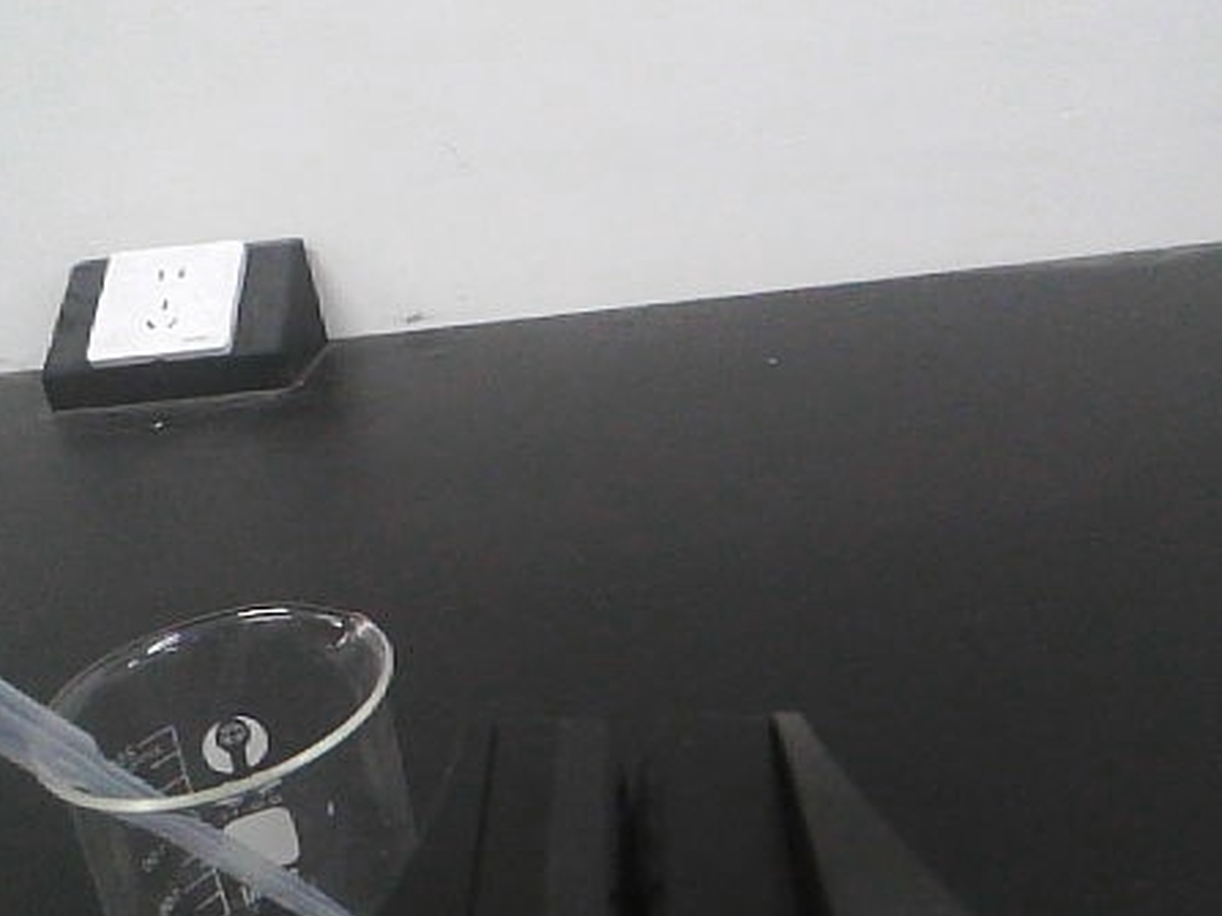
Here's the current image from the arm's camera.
Please tell me how long the socket seen at column 176, row 310 is.
A: 25.1 centimetres
B: 15.2 centimetres
C: 68.1 centimetres
D: 41.3 centimetres
B
which one closer to camera, the plastic pipette seen at column 31, row 742 or the socket seen at column 176, row 310?
A: the socket
B: the plastic pipette
B
